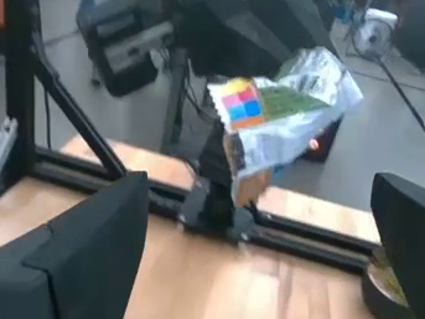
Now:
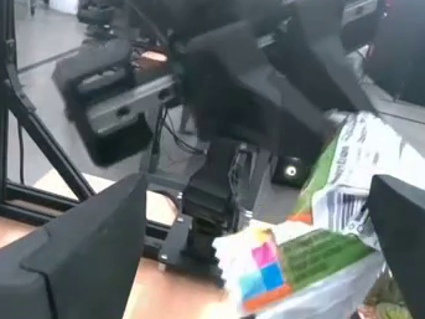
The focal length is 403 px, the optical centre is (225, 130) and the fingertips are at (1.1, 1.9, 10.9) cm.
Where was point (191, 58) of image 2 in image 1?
[187, 6]
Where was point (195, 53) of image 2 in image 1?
[190, 2]
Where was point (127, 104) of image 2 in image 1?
[136, 45]
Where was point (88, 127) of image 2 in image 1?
[106, 64]
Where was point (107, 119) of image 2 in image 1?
[121, 58]
